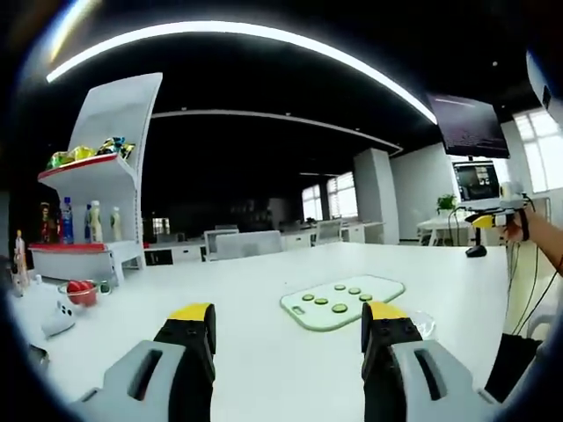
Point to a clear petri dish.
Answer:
(422, 322)

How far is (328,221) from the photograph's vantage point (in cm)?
279.9

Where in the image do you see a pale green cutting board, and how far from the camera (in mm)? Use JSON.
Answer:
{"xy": [383, 287], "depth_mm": 397}

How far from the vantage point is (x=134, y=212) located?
0.744 m

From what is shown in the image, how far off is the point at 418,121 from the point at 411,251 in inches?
156.48

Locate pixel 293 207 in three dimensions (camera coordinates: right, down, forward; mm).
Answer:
(161, -155, 4618)

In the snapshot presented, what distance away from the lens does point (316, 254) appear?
3.279 ft

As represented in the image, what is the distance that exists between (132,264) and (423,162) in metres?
5.664

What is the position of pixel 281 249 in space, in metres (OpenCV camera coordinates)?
(-0.039, 0.235, 1.236)

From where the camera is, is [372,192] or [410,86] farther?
[372,192]

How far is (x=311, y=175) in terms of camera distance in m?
5.110

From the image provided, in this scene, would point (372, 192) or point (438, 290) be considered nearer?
point (438, 290)

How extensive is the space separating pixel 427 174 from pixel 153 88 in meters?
5.419

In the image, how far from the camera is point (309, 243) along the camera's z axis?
2.764 meters

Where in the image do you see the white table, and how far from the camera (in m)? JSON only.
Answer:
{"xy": [255, 281], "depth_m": 0.597}

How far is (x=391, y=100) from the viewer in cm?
251.1

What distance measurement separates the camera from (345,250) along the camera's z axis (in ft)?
3.368

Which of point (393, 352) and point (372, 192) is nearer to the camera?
point (393, 352)

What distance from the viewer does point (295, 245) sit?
2680 mm

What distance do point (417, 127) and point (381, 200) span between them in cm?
207.1
